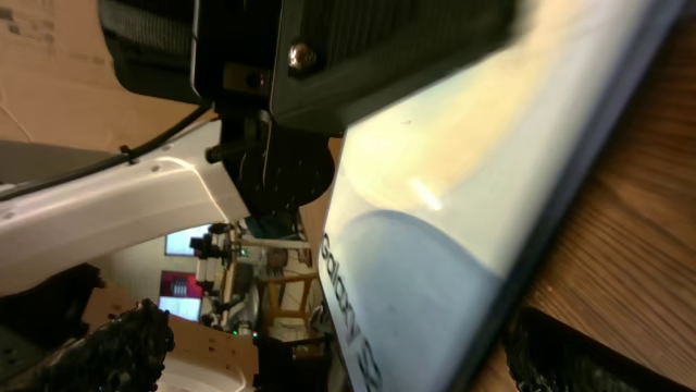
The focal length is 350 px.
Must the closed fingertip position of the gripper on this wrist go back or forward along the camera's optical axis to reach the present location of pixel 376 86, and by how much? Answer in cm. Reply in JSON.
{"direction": "back", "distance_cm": 2.4}

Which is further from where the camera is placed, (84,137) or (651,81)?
(84,137)

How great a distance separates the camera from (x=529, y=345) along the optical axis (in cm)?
8.8

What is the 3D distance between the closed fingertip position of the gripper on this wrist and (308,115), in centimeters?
5.7

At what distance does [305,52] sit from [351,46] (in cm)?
1.6

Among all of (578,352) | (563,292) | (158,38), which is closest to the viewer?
(578,352)

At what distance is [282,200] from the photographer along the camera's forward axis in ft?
0.774

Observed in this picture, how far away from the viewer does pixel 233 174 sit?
221mm

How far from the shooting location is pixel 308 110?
0.092m

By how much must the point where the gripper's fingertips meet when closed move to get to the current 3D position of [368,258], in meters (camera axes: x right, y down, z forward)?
(0.006, -0.019, -0.008)

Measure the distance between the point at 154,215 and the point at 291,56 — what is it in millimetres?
194

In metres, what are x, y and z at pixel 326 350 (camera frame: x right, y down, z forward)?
(-0.026, 0.222, 0.503)

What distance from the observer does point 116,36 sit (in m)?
0.162

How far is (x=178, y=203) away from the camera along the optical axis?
233mm

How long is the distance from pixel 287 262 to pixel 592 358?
345.4 cm

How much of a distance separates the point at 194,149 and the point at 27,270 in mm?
147

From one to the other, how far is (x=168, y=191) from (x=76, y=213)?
0.205 feet

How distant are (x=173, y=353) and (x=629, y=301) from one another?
1.227 ft

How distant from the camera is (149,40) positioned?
0.542 feet

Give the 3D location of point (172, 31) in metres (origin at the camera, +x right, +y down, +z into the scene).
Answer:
(-0.082, -0.077, 0.166)

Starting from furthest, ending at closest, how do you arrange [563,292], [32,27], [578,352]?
[32,27], [563,292], [578,352]

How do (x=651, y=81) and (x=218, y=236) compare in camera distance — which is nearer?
(x=651, y=81)

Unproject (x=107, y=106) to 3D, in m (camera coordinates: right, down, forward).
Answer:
(-0.527, -0.195, 0.775)

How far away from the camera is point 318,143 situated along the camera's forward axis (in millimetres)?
215

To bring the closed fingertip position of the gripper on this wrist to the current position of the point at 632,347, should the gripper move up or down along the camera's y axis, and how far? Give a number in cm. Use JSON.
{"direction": "down", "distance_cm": 4.8}

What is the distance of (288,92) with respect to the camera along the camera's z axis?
0.307 ft

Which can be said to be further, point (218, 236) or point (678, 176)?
point (218, 236)
